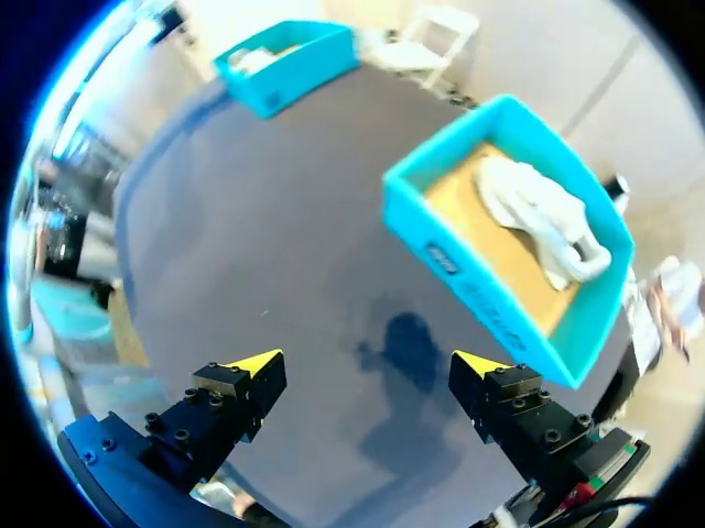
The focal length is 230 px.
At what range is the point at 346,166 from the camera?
39.7cm

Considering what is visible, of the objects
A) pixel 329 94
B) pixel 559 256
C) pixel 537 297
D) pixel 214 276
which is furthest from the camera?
pixel 329 94

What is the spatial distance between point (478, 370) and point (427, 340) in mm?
266

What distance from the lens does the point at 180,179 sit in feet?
1.427

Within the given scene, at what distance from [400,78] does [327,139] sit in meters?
0.282

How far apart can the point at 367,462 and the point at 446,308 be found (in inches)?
12.18

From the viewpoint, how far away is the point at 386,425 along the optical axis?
31.9 cm

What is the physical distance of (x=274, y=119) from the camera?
437 mm

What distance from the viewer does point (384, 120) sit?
1.356ft

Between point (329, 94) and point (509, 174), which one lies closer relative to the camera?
point (509, 174)

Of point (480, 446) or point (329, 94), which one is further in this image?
point (329, 94)

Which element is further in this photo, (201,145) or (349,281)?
(201,145)

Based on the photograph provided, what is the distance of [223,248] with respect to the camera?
0.387 metres

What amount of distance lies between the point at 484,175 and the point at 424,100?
0.866 feet

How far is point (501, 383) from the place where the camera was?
0.066 metres

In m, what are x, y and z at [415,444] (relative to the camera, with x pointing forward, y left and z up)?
(0.308, -0.081, -0.299)

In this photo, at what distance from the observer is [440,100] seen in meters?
0.420

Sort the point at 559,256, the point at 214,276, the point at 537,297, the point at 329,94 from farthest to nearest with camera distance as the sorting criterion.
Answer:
the point at 329,94 → the point at 214,276 → the point at 537,297 → the point at 559,256

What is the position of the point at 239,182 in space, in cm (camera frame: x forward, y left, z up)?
(41.1, 27.2, 18.7)

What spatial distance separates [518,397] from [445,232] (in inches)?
7.32

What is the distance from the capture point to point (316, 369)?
0.342 meters

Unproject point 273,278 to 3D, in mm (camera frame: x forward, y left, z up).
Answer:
(370, 160, -14)

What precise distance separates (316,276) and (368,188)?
17.5 centimetres
